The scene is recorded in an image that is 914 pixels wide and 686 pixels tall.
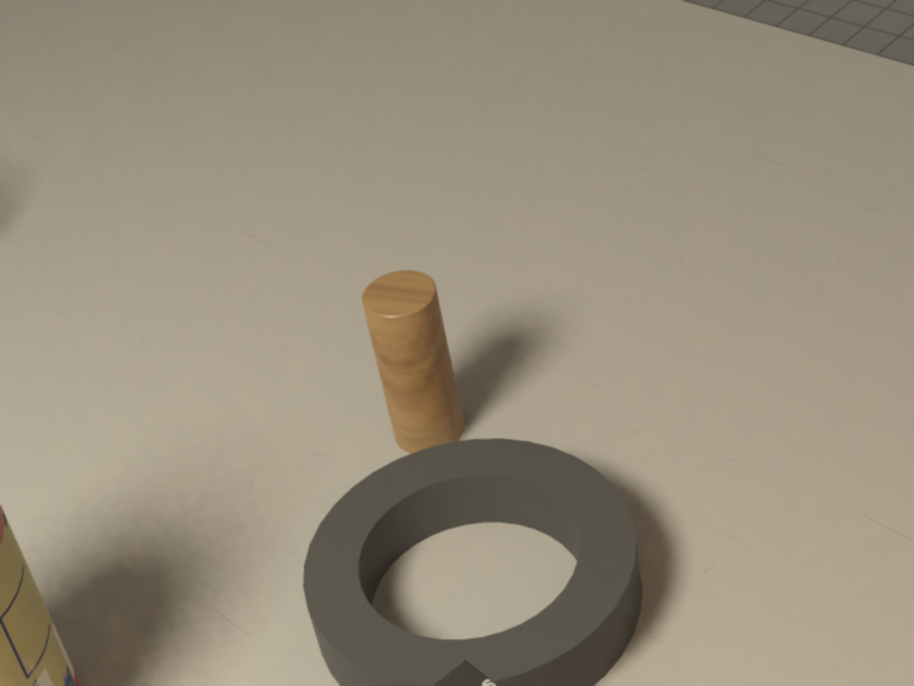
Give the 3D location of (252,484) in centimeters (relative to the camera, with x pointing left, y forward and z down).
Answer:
(7.8, 69.0, 5.4)

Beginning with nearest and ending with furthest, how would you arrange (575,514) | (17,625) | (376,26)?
(17,625), (575,514), (376,26)

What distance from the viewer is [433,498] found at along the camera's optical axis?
0.644 meters

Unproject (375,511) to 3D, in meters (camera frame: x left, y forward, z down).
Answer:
(0.029, 0.634, 0.059)

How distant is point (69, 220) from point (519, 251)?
22.4cm

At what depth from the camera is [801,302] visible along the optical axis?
0.723 meters

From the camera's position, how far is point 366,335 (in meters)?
0.750

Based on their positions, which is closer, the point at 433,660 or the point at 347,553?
the point at 433,660

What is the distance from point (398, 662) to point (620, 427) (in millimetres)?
150

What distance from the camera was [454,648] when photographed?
0.579m

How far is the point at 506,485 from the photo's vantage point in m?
0.640

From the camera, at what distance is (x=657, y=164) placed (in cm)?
81.3

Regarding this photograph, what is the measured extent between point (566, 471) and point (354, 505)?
0.076 meters

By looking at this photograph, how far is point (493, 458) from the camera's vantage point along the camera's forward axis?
64.5cm

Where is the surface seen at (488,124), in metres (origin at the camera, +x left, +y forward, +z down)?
(-0.015, 0.861, -0.105)

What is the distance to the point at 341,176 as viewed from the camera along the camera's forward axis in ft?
2.774

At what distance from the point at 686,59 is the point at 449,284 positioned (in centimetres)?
19.5

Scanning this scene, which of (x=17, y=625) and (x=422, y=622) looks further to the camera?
(x=422, y=622)

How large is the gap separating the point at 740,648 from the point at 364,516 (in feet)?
0.453

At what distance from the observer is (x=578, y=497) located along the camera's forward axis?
623 mm

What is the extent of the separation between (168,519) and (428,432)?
0.343 ft

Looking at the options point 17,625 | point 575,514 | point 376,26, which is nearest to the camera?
point 17,625
